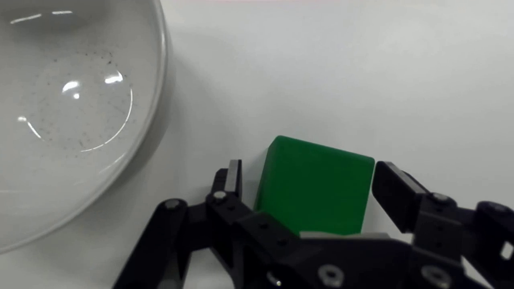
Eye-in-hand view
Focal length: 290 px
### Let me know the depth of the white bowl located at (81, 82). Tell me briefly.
I'd say 19 centimeters.

